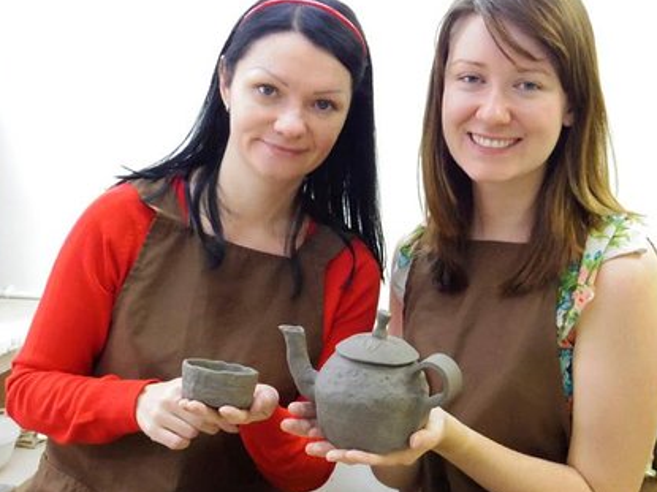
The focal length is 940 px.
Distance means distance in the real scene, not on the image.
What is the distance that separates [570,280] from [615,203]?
0.54 feet

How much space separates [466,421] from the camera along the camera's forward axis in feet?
4.84

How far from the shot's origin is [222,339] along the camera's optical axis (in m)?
1.60

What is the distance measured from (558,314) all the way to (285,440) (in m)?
0.49

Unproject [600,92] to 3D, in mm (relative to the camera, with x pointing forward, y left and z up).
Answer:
(1471, -429, 241)

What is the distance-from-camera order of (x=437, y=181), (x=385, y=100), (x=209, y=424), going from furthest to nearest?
(x=385, y=100) → (x=437, y=181) → (x=209, y=424)

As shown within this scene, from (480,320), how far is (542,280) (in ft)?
0.39

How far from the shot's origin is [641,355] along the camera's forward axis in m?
1.42

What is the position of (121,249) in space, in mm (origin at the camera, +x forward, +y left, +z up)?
(1621, 354, -6)

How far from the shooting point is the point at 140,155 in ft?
11.2

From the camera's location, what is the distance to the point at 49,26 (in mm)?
3417

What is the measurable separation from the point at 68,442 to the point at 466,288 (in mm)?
709

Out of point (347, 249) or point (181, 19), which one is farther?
point (181, 19)

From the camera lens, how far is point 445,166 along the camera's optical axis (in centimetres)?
160

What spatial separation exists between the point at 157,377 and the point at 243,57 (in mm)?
560

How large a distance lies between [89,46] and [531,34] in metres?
2.33

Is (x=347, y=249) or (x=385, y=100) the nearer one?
(x=347, y=249)

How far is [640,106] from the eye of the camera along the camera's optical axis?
3.01m

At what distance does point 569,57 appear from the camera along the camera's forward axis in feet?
4.66

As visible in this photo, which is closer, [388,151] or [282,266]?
[282,266]

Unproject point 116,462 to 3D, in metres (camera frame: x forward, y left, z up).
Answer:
(1.59, 0.36, -0.37)

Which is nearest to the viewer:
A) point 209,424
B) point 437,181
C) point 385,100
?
point 209,424

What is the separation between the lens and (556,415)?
4.82ft
